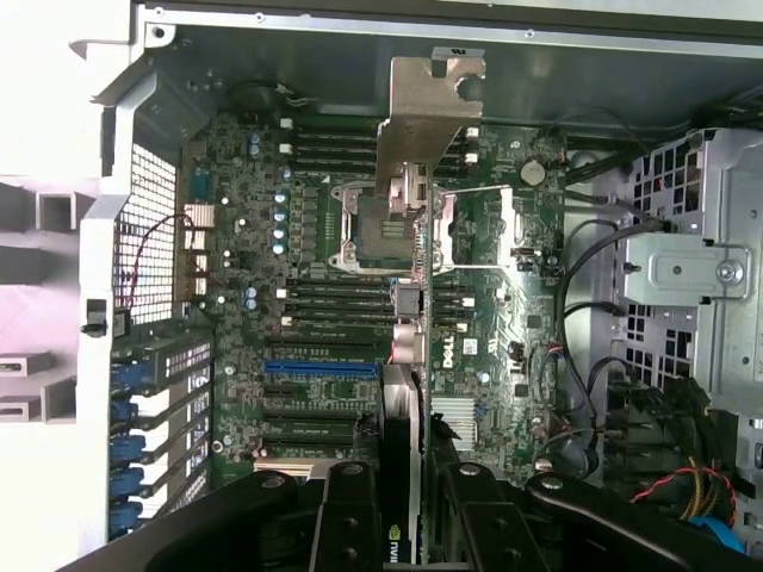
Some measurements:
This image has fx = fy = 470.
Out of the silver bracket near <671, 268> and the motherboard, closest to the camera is the silver bracket.
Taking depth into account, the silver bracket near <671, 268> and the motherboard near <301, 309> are 10.7 inches apart.
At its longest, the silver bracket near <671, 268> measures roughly 3.5 inches.
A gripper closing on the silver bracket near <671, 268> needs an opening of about 1.9 inches.
